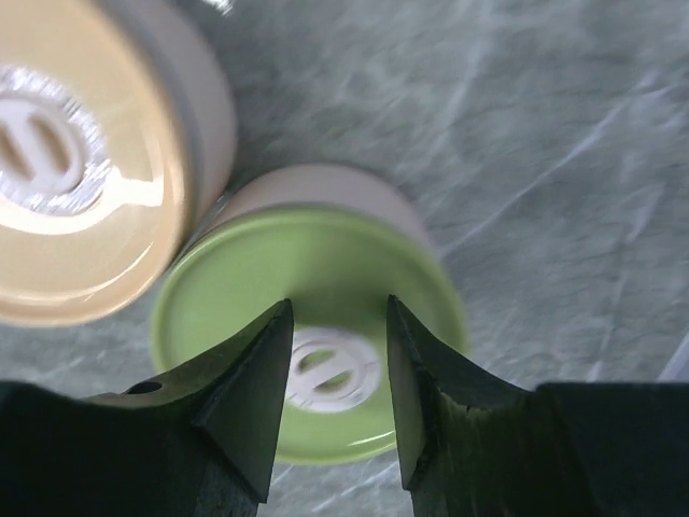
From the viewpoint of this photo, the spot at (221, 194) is 7.4 in away.
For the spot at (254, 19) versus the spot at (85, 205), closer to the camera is the spot at (85, 205).
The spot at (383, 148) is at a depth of 7.5 in.
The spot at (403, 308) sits 5.2 in from the camera.
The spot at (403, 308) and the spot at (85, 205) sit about 4.1 in from each other.
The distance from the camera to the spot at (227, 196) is 7.9 in.
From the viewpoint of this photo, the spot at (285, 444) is 6.9 in away.
